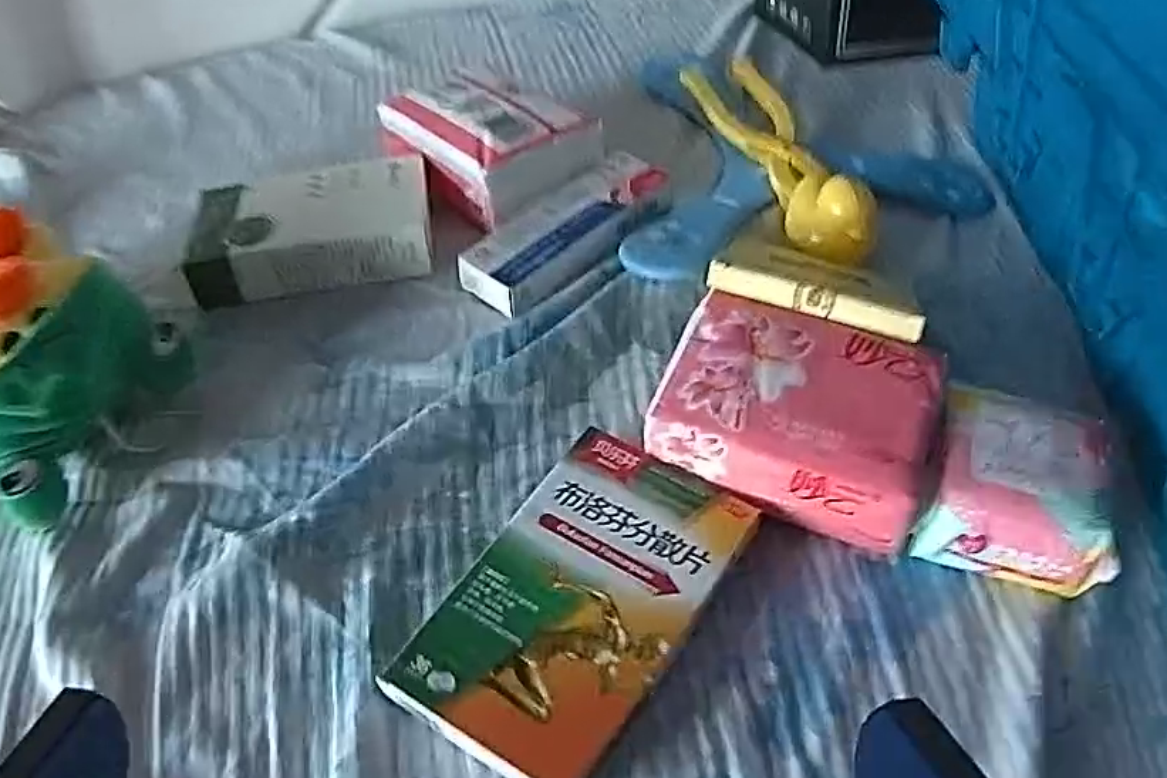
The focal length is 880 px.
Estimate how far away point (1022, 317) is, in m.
0.419
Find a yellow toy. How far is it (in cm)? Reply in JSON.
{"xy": [827, 208], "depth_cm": 43.2}
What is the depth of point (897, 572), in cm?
33.8
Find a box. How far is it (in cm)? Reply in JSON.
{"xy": [552, 639], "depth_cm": 31.7}
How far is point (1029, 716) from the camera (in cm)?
28.5
